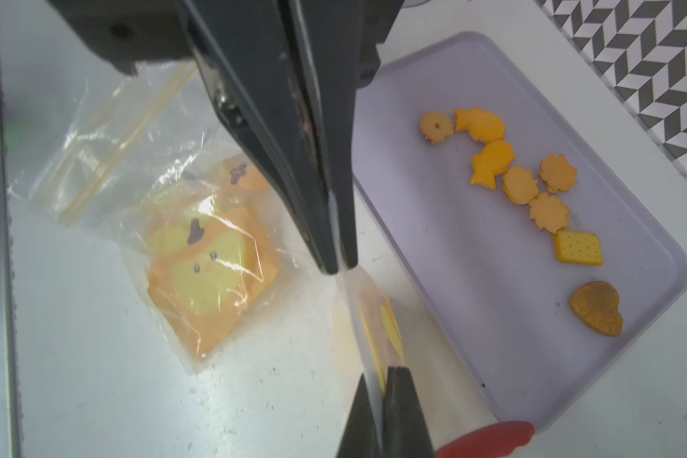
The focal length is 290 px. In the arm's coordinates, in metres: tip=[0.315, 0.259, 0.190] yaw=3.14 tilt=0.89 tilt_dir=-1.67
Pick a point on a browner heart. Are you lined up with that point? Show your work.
Browner heart: pixel (596, 308)
Going straight down, the gripper lands at: (341, 368)
Offset right in the picture ≈ 0.242 m
Offset up in the picture ≈ 0.050 m
Picture right, in the arm's axes = (cos(yaw), sin(yaw)) = (cos(3.14), sin(3.14)) = (-1.000, 0.002)
Picture up, in the arm's axes = (-sin(yaw), cos(yaw)) = (-0.002, -1.000)
Move = offset right × picture right + offset up × picture up = 0.242 × (-1.000, 0.002) + 0.050 × (-0.002, -1.000) = (-0.242, -0.050) m
Target = tip + move = (0.315, 0.259) + (-0.242, -0.050) = (0.073, 0.209) m
Distance to move = √((-0.242)² + (-0.050)²) = 0.247 m
Lined up (within 0.02 m)? 0.247 ≥ 0.02, so no
